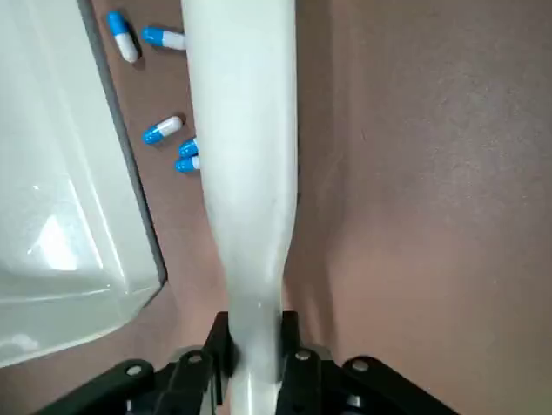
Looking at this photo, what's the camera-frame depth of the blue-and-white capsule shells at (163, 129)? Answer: 16.6 centimetres
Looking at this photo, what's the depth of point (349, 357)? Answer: 22.1 centimetres
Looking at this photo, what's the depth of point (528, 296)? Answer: 22.2 centimetres
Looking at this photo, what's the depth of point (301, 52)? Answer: 16.6 centimetres
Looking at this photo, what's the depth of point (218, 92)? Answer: 10.3 centimetres
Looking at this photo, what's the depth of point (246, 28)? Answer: 10.0 centimetres
